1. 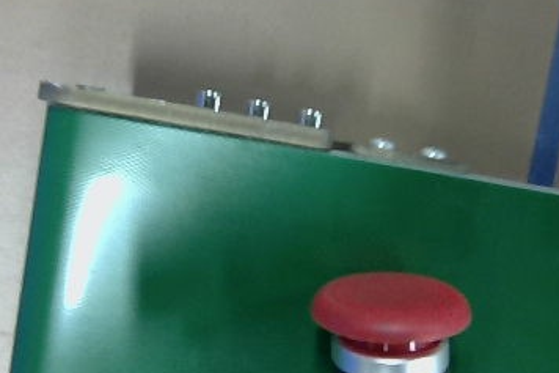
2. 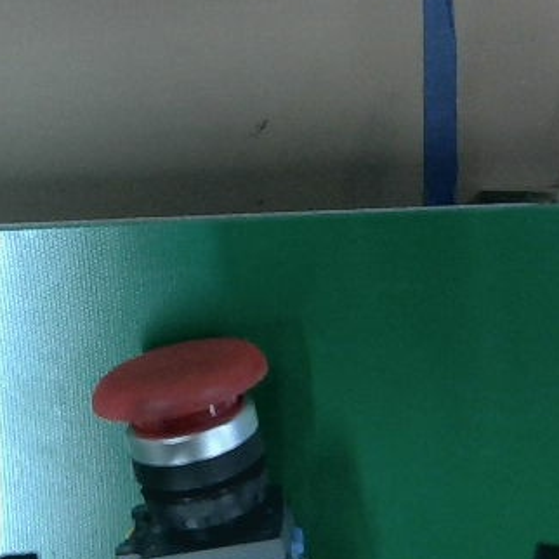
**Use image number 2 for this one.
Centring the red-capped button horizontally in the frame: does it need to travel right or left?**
Right.

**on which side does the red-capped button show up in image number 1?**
Right.

